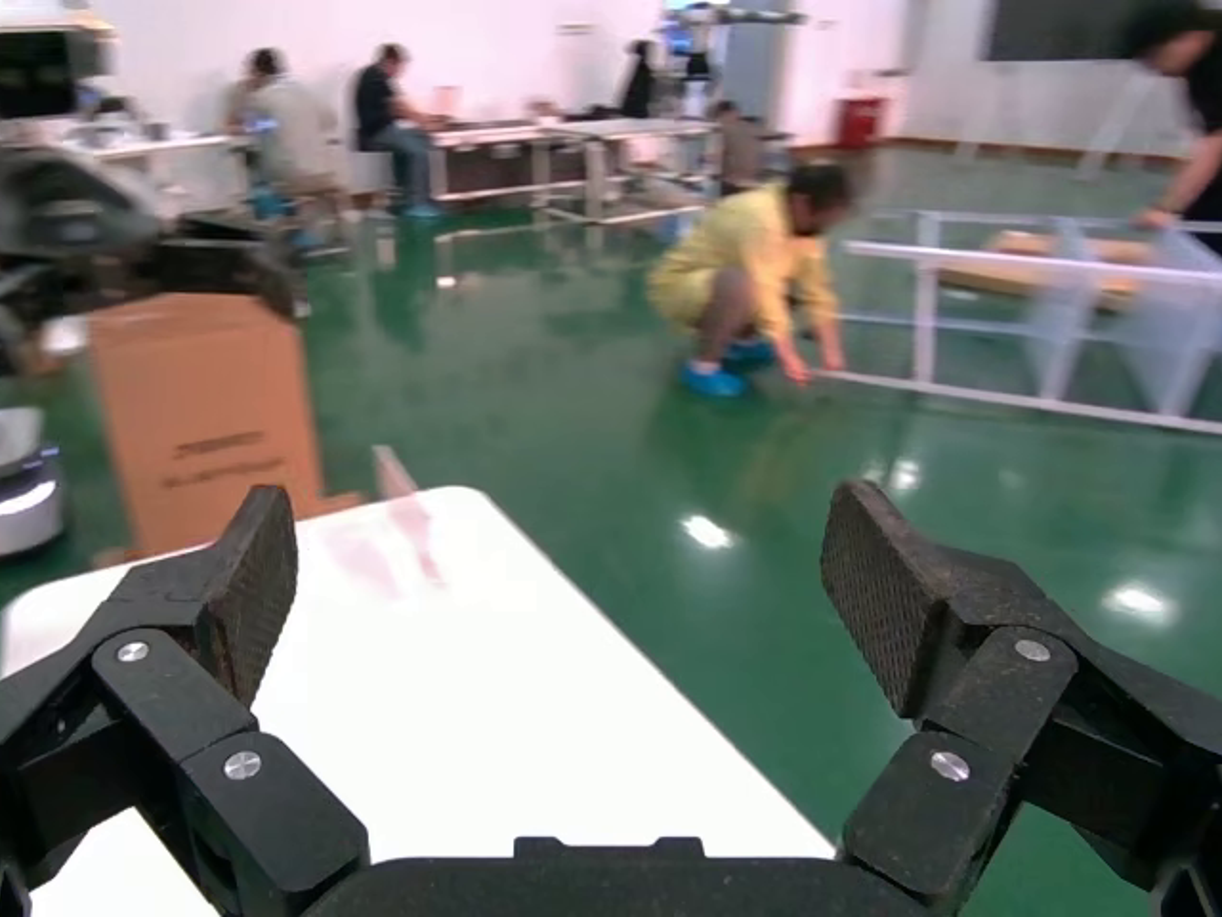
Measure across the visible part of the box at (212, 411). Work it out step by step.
Actual size ≈ 34.5 cm
Opposite edges: (109, 437), (305, 388)
Apparent size = √((305 - 109)² + (437 - 388)²) = 202 px
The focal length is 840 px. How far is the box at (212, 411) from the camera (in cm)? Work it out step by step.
Distance = focal length · actual size / apparent size = 840 · 34.5 / 202 = 143.5 cm
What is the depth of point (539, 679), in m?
0.770
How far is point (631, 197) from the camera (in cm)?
550.9
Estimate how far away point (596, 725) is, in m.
0.716
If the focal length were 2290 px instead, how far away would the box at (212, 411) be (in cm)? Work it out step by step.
Distance = focal length · actual size / apparent size = 2290 · 34.5 / 202 = 391.1 cm
